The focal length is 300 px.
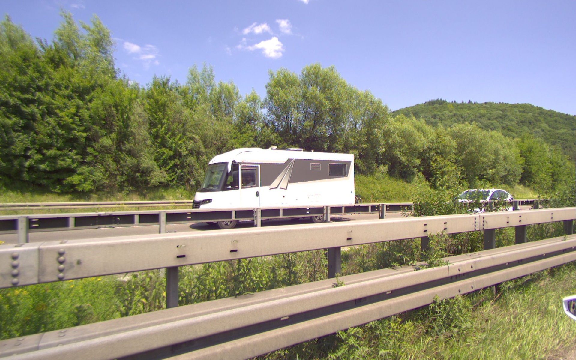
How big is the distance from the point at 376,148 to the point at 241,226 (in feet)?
87.6

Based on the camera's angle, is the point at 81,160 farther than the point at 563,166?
No

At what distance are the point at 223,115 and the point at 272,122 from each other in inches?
264

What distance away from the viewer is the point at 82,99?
64.8 ft

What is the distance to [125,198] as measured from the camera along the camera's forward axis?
1988cm

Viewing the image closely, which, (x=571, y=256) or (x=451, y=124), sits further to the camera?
(x=451, y=124)

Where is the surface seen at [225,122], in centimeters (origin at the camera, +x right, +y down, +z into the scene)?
(-577, -516, 2645)

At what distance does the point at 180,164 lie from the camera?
22.9m

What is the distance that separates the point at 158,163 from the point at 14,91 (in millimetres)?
8934

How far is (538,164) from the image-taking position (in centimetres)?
5562

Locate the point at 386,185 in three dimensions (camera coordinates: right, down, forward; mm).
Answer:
(10800, 335, 32976)

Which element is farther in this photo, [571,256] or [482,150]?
[482,150]

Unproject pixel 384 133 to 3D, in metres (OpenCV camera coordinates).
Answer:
(11.76, -5.89, 36.93)

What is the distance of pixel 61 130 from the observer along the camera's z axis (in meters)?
17.9

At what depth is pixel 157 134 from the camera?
21794 millimetres

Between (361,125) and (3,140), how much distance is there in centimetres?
2903

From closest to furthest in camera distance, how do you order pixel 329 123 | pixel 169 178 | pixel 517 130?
pixel 169 178, pixel 329 123, pixel 517 130

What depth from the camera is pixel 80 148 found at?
19.9 meters

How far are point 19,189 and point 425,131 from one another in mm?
42692

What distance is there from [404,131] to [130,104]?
30.1m

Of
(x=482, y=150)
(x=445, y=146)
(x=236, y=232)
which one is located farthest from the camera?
(x=482, y=150)

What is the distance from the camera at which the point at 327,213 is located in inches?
197

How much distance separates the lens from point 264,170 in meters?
11.1
